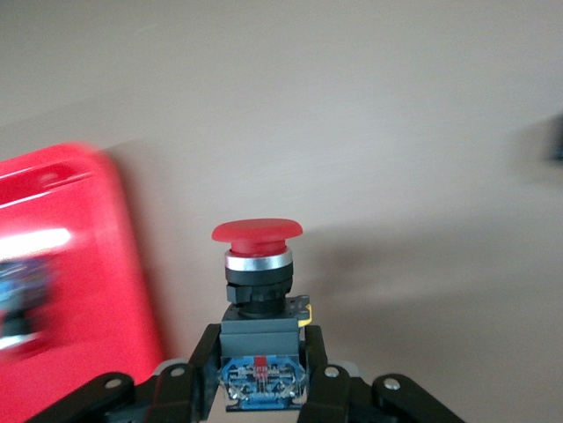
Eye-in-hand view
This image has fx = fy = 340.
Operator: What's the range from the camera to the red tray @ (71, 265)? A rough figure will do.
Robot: 29 cm
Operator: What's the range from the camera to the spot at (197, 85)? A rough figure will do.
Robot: 27 cm
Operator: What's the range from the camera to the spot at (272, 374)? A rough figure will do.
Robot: 14 cm
